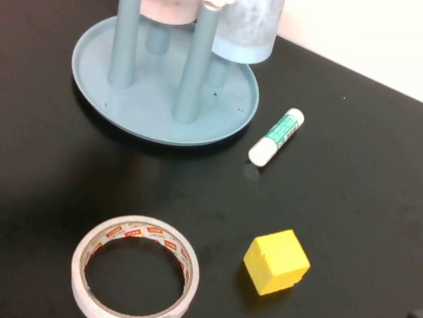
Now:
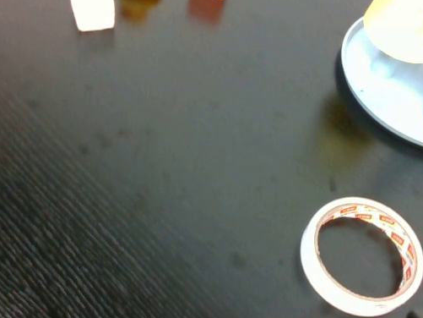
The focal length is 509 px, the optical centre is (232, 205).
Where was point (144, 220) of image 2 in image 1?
out of view
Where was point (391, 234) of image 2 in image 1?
[164, 242]
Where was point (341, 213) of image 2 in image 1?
[108, 237]
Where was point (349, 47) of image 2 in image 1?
[82, 63]
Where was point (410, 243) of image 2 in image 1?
[182, 247]
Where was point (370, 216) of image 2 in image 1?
[139, 231]
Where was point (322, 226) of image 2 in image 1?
[91, 257]
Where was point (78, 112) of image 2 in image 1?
out of view
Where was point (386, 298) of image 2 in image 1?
[170, 309]
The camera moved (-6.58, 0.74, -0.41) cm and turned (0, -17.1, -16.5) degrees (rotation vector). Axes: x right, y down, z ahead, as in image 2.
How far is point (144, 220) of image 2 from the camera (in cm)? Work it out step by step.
Same point in image 1: out of view, so can't triangulate
Depth by eye ≈ 37.1 cm
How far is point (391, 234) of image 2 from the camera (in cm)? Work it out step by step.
Same point in image 1: (164, 242)
Lens distortion: small
Corrected for the turn = (164, 242) rotated by (0, 17.1, 16.5) degrees = (307, 243)
Parallax in x = 307 − 391 = -84 px
Pixels from centre = 307 − 232 = 75 px
Depth = (focal length × move right − pixels from centre × move ahead) / parallax = (509 × (-6.58) − 75 × (-0.41)) / (-84) = (-3349.22 − (-30.75)) / (-84) = -3318.47 / (-84) = 39.5 cm
